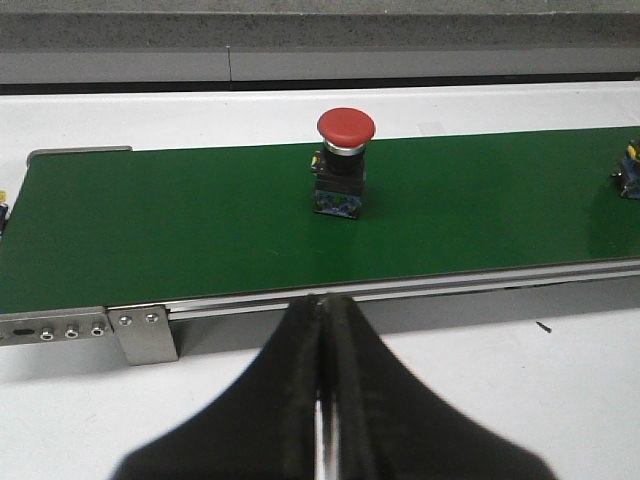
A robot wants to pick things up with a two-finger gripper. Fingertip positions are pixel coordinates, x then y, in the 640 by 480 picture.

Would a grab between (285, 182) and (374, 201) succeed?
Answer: No

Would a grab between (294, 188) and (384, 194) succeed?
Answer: No

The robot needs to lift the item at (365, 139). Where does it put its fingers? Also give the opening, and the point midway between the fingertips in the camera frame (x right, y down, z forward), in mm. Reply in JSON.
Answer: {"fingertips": [[300, 154], [383, 162]], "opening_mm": 60, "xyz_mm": [15, -44, 349]}

